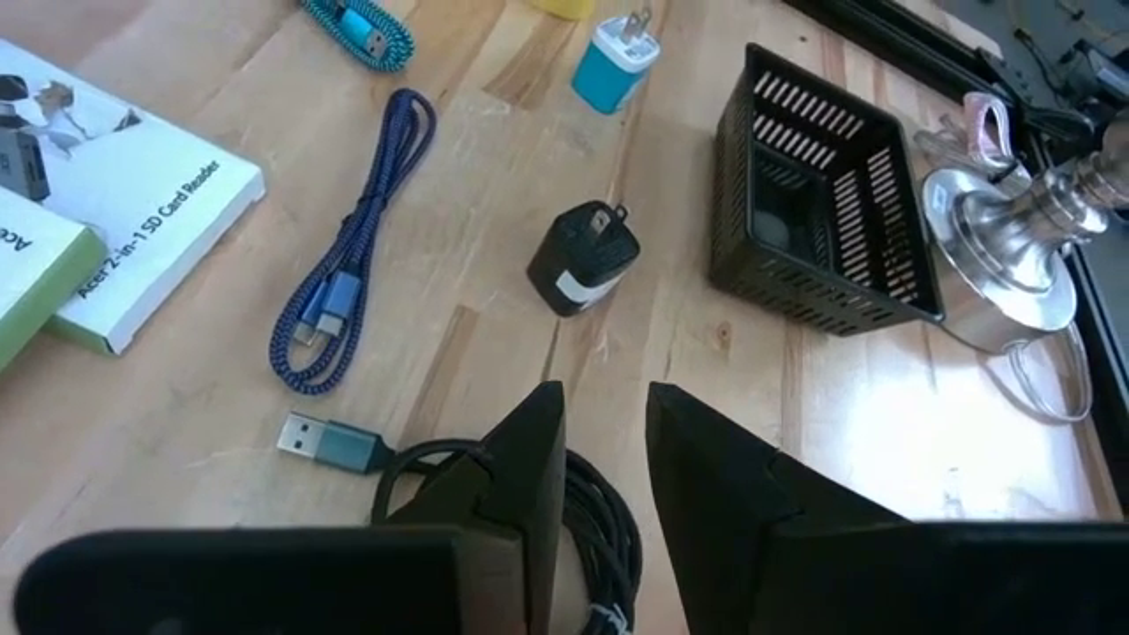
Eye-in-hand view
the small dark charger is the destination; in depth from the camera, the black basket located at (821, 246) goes closer
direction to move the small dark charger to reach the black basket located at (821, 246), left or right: right
